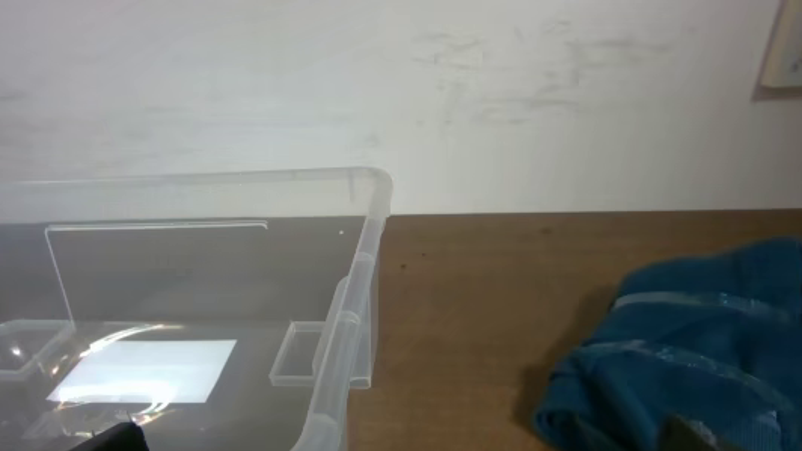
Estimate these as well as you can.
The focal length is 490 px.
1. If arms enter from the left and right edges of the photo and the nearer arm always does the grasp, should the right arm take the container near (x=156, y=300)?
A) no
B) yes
A
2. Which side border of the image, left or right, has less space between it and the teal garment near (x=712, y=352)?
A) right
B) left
A
